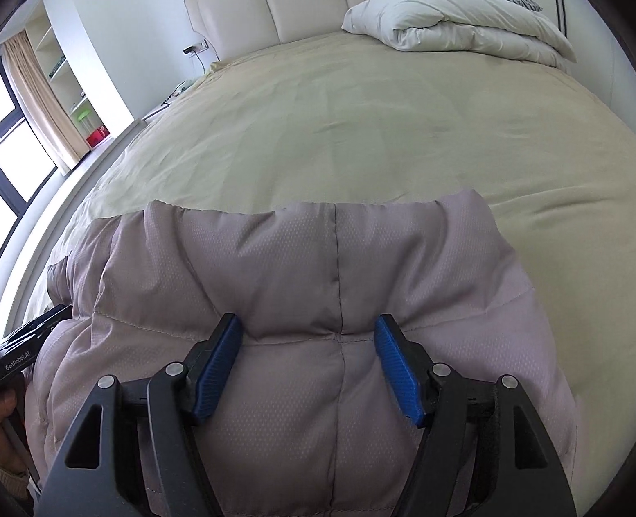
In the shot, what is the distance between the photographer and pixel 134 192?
313mm

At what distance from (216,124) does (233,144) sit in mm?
141

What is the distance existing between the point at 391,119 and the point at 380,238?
213 millimetres

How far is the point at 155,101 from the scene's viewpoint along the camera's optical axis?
136.2 centimetres

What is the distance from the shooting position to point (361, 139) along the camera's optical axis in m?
0.239

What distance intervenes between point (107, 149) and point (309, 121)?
1.564 metres

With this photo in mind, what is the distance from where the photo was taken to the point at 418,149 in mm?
210

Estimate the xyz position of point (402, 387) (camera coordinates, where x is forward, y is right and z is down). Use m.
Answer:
(0.076, 0.030, 0.045)

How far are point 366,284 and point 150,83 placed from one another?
7.085 ft

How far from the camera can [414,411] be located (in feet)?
0.205

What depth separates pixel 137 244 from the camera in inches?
4.89

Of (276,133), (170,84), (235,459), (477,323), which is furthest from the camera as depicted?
(170,84)

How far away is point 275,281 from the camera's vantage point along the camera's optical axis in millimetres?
116

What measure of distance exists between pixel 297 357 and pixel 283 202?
132 millimetres

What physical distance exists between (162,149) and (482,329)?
0.551m

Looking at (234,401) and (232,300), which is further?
(232,300)

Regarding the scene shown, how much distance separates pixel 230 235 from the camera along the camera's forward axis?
0.403 feet

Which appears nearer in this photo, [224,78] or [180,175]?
[180,175]

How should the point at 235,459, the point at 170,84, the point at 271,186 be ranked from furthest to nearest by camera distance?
the point at 170,84, the point at 271,186, the point at 235,459

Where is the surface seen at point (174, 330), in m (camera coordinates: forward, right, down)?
(0.115, -0.076, 0.039)

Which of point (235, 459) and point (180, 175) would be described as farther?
point (180, 175)

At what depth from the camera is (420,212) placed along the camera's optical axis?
4.81 inches

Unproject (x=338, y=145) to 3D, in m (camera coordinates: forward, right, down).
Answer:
(0.240, 0.022, -0.116)
